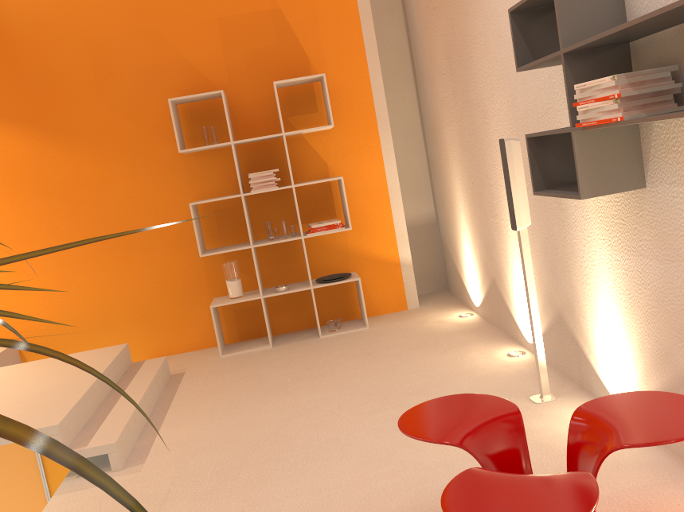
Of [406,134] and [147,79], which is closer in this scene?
[147,79]

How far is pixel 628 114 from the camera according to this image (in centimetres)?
218

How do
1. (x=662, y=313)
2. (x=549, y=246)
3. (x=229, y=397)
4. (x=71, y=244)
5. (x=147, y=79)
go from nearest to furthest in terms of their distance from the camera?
(x=71, y=244)
(x=662, y=313)
(x=549, y=246)
(x=229, y=397)
(x=147, y=79)

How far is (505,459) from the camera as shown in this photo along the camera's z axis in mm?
2222

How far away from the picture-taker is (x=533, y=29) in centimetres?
295

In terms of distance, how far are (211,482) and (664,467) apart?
6.33 ft

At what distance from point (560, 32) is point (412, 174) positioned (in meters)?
3.88

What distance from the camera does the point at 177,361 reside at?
5615mm

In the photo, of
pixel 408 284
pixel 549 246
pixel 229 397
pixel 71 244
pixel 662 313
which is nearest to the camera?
pixel 71 244

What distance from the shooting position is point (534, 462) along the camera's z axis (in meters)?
2.89

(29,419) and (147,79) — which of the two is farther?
(147,79)

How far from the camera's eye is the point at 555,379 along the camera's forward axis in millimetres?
3771

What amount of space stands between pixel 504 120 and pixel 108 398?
9.53ft

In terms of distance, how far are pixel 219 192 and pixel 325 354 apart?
1642 mm

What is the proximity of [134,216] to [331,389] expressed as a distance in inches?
95.6

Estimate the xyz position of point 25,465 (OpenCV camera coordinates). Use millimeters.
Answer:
(-2480, 1642, 5567)

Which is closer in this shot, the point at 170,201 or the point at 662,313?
the point at 662,313

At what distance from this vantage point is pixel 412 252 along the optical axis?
644cm

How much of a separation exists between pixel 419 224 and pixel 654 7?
4.15 m

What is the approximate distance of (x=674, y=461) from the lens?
2.70 metres

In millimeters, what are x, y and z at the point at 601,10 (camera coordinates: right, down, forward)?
(922, -873, 2492)

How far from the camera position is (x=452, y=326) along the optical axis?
5.21 metres

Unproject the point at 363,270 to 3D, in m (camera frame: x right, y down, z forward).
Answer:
(0.18, 0.12, 5.91)
